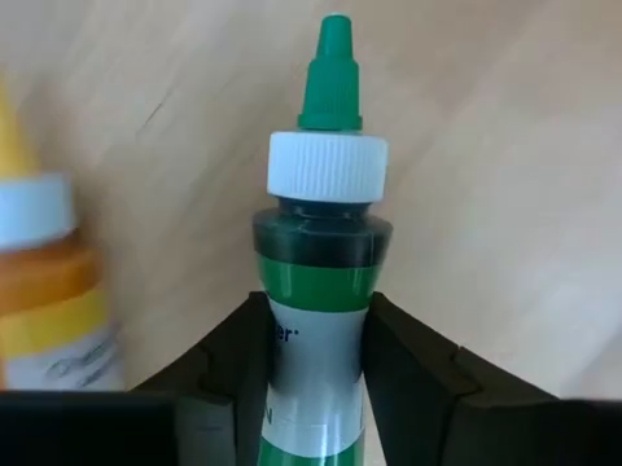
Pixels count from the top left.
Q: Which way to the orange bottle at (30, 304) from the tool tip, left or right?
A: left
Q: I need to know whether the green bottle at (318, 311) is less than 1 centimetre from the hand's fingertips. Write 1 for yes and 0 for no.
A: 0
